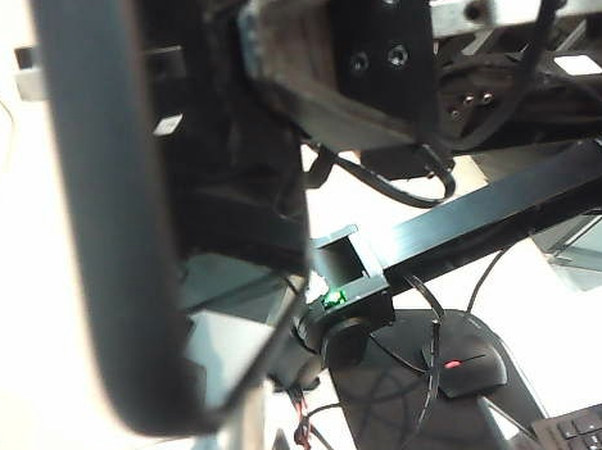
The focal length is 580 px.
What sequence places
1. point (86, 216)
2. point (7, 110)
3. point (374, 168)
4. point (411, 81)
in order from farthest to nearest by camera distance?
1. point (7, 110)
2. point (374, 168)
3. point (411, 81)
4. point (86, 216)

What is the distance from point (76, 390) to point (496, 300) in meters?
0.449

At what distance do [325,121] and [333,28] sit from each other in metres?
0.038

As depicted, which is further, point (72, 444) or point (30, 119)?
point (30, 119)

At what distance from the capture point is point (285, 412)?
18.39 inches

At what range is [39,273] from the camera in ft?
1.502

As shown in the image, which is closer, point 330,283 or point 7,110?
point 330,283

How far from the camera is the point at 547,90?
312 millimetres

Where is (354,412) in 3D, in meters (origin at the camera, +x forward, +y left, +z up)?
(0.493, -0.045, -0.158)

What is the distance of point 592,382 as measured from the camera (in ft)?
2.015

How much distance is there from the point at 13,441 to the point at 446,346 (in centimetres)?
38.0

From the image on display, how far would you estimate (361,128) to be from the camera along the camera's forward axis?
0.450 ft

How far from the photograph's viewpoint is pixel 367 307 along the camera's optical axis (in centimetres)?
39.9

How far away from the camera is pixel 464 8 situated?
0.159 m

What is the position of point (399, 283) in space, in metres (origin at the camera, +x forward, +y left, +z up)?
(0.416, -0.071, -0.042)

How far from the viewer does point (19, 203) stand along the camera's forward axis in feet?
1.621

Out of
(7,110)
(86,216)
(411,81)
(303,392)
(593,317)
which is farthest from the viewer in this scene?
(593,317)

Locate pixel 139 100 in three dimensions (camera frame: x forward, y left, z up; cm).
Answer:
(5.1, 1.4, 1.1)

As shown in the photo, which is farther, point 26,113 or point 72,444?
point 26,113

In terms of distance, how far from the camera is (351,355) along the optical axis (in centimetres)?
41.9

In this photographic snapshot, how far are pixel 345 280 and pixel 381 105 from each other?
0.265m

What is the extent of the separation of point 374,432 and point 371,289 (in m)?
0.162

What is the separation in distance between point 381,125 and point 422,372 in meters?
0.436
